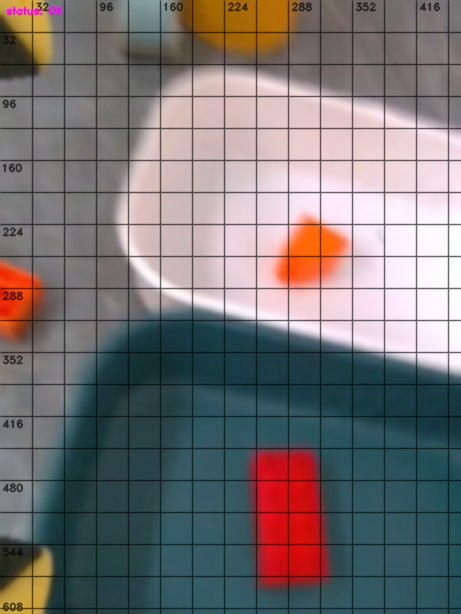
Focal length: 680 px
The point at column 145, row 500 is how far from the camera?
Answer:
13.7 in
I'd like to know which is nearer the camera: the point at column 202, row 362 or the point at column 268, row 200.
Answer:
the point at column 202, row 362
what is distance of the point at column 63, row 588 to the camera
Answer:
12.6 in
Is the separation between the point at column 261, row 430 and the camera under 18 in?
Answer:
yes
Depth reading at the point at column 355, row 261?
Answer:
17.2 in
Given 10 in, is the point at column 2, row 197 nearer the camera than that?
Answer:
no
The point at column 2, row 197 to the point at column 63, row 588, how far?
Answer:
9.0 in
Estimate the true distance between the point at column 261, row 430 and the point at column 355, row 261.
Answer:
5.2 in
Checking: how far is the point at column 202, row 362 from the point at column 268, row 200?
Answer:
5.4 in
